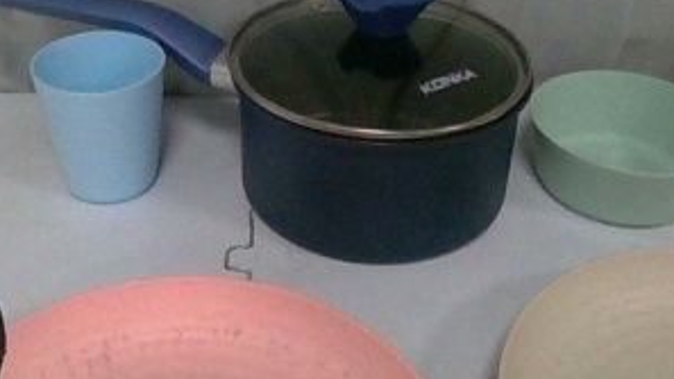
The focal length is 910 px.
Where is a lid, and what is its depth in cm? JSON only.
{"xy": [455, 76], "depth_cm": 48.7}
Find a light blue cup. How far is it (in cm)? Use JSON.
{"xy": [100, 148], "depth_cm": 51.9}
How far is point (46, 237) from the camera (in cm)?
52.3
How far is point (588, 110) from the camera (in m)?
0.604
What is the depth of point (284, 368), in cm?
42.0
